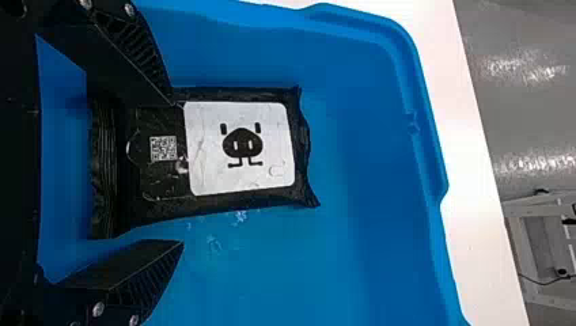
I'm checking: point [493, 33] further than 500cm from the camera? no
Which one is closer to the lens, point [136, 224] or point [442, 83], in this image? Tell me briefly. That's point [136, 224].
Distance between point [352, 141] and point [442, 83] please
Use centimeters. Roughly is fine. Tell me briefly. Close to 17cm.
